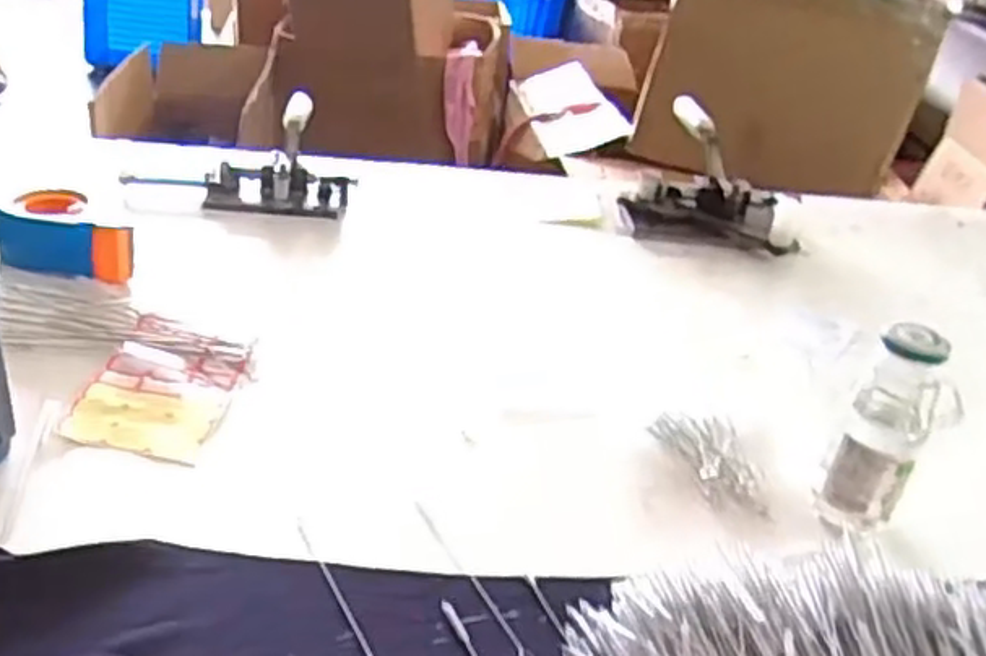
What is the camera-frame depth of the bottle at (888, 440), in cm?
74.1
